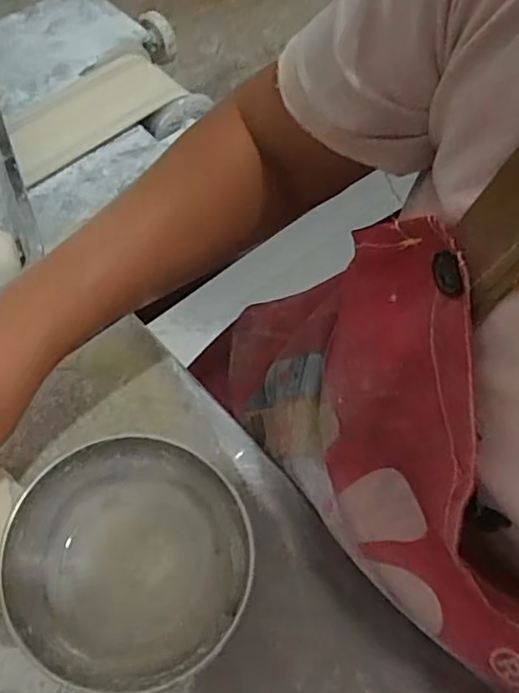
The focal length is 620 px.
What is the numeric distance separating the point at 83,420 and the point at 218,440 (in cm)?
10.2

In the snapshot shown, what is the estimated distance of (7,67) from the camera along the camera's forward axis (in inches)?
24.84

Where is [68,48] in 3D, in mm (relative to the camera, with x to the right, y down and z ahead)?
(-212, -330, 665)

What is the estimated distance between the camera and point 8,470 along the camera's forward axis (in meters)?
0.43

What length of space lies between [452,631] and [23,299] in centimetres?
28.7

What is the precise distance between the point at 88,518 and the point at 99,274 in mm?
159

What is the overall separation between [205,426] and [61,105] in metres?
0.36

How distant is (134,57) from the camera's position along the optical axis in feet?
2.14

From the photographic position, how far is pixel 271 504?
1.453 feet

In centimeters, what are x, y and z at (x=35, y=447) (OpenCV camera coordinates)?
(-16.3, 7.4, 44.1)

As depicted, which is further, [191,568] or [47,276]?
[191,568]

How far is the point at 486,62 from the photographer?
8.80 inches

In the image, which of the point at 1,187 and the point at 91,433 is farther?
the point at 1,187

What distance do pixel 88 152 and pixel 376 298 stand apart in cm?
39.1

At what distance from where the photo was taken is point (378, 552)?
35.3cm

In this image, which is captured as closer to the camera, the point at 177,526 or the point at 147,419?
the point at 177,526

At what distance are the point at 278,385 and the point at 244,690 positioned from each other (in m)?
0.21

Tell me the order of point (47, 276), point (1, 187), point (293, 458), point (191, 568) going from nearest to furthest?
point (47, 276) → point (191, 568) → point (293, 458) → point (1, 187)

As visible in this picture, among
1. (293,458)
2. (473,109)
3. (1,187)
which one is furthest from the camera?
(1,187)

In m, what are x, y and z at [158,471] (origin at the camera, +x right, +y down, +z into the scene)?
(-0.067, 0.082, 0.403)

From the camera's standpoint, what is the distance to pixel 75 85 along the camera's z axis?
61.9 cm

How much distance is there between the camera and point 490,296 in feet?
0.82

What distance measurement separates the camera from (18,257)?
47.6cm
